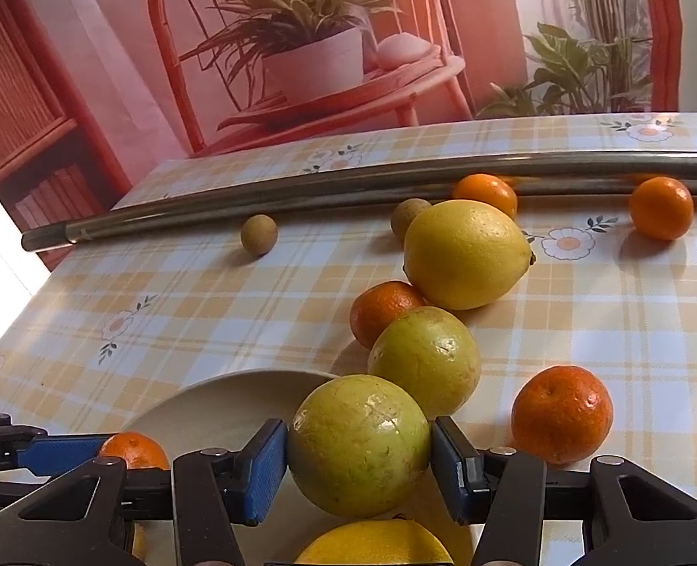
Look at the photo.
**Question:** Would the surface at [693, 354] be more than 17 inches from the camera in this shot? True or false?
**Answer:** false

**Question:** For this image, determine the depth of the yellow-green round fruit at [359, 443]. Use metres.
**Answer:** 0.119 metres

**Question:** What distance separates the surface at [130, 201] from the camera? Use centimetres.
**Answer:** 56.1 centimetres

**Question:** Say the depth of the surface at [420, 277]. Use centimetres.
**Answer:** 23.5 centimetres

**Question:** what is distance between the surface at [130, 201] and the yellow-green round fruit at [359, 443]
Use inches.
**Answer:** 21.2 inches

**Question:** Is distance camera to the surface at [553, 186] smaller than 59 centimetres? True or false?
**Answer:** true

